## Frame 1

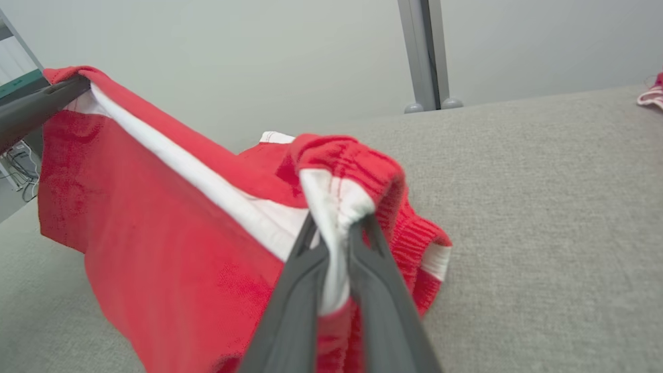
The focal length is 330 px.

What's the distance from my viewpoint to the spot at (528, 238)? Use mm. 172
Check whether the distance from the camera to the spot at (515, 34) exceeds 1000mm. no
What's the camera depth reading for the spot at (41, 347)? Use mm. 225
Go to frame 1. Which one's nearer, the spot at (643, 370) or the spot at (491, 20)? spot at (643, 370)
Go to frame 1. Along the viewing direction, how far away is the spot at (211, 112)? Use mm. 821
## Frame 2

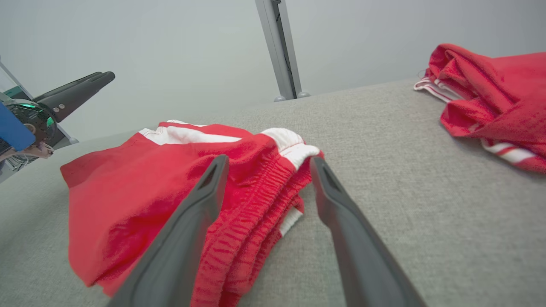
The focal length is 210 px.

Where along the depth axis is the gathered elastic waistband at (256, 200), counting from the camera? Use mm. 122
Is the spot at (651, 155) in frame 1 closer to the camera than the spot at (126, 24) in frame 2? yes
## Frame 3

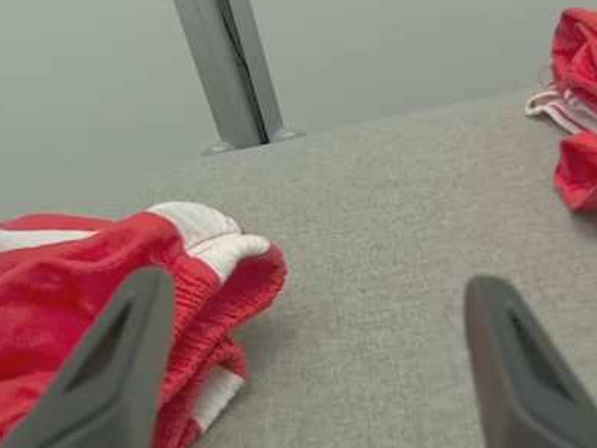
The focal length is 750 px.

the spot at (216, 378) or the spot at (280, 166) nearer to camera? spot at (216, 378)
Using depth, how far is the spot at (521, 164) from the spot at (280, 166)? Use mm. 123
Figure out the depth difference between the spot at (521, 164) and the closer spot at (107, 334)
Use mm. 227
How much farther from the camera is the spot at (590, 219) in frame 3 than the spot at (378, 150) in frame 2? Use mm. 95
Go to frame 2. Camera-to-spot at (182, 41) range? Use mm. 564
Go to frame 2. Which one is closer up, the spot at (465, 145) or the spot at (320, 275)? spot at (320, 275)
